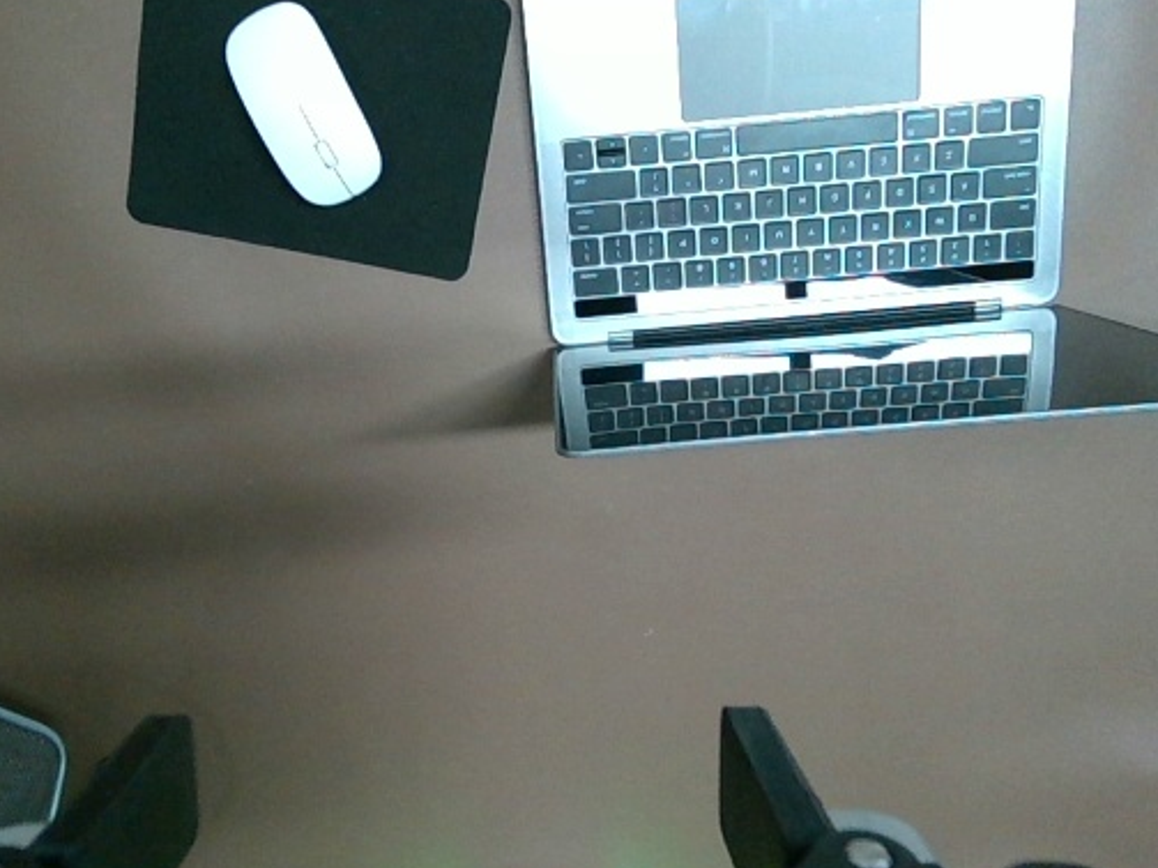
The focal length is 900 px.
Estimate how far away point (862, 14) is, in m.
0.490
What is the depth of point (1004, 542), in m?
0.573
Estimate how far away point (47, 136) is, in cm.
52.0
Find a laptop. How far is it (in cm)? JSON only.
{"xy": [800, 143], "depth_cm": 50.7}
